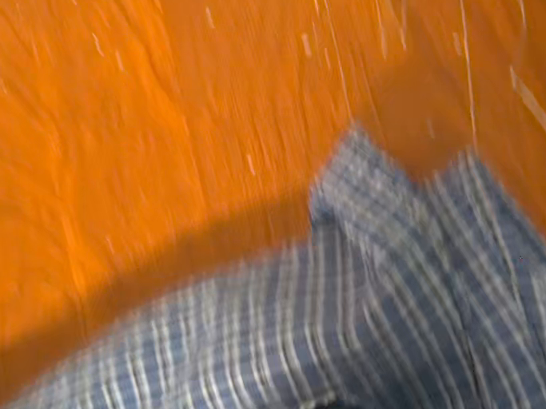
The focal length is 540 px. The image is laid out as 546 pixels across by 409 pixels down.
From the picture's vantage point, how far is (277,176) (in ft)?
0.65

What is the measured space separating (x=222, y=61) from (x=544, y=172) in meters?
0.12

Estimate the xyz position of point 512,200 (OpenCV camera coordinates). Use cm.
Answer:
(7.9, -0.1, 16.9)

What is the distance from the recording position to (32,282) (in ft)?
0.77

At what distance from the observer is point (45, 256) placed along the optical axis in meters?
0.23

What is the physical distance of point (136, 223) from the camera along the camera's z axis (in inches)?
8.56

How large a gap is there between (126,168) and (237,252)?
0.06m

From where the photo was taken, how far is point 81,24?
0.23m

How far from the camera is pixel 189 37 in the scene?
0.698ft

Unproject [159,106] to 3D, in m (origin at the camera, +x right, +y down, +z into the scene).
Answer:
(-0.044, -0.037, 0.216)

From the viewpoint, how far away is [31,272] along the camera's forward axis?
234 millimetres

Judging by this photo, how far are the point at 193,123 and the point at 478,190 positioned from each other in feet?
0.36

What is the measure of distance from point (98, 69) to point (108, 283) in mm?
81

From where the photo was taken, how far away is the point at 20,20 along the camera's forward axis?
241 millimetres

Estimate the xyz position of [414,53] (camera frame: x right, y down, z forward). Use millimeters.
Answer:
(50, -50, 182)

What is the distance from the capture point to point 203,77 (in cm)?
21.0

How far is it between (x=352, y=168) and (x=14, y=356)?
0.517ft
